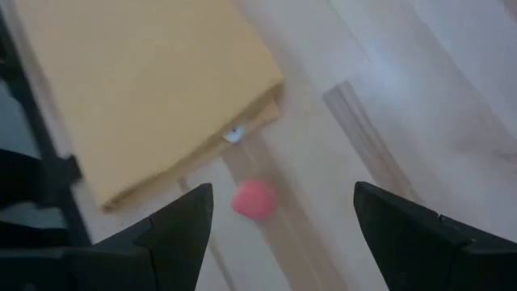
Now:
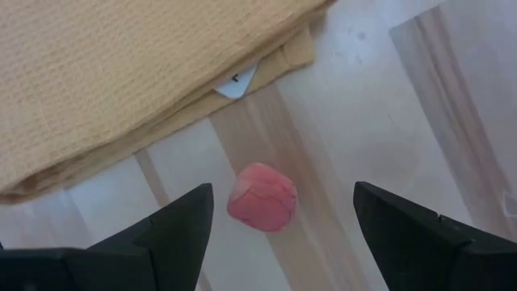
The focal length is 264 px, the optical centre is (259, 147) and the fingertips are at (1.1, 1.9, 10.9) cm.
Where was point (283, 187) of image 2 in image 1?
[267, 194]
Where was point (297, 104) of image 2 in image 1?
[272, 143]
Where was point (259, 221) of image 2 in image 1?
[249, 211]
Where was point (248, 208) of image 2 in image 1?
[242, 204]
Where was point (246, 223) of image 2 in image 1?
[243, 214]
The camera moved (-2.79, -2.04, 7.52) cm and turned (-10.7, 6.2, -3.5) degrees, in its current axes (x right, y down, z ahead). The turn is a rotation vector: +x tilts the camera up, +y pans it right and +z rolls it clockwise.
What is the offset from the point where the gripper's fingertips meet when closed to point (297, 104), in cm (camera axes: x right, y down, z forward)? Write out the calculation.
In image 1: (272, 143)
Lens distortion: small
Corrected for the turn = (272, 143) rotated by (10.7, -6.2, 3.5) degrees = (245, 93)
Shift in x = 245 - 297 = -52 px
Pixels from centre = 245 - 259 = -14 px
Depth = (focal length * move right - pixels from centre * move ahead) / shift = (264 * (-2.79) - (-14) * 7.52) / (-52) = (-736.56 - (-105.28)) / (-52) = -631.28 / (-52) = 12.1 cm
Right of the camera = (x - centre x) * depth / focal length = (297 - 259) * 12.1 / 264 = 1.7 cm
Down from the camera = (y - centre y) * depth / focal length = (104 - 147) * 12.1 / 264 = -2.0 cm
Offset = (right, down, depth) - fingertips = (1.7, -2.0, 12.1) - (1.1, 1.9, 10.9) = (0.6, -3.9, 1.2) cm
Between the fingers? no
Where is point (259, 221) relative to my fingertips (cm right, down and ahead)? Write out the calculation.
In image 1: (249, 211)
Lens distortion: small
Corrected for the turn = (249, 211) rotated by (10.7, -6.2, 3.5) degrees = (218, 159)
Shift in y = 159 - 221 = -62 px
Pixels from centre = 159 - 147 = 12 px
Depth = (focal length * move down - pixels from centre * move ahead) / shift = (264 * (-2.04) - 12 * 7.52) / (-62) = (-538.56 - 90.24) / (-62) = -628.8 / (-62) = 10.1 cm
Right of the camera = (x - centre x) * depth / focal length = (259 - 259) * 10.1 / 264 = 0.0 cm
Down from the camera = (y - centre y) * depth / focal length = (221 - 147) * 10.1 / 264 = 2.8 cm
Offset = (right, down, depth) - fingertips = (0.0, 2.8, 10.1) - (1.1, 1.9, 10.9) = (-1.1, 0.9, -0.8) cm
Between the fingers? yes
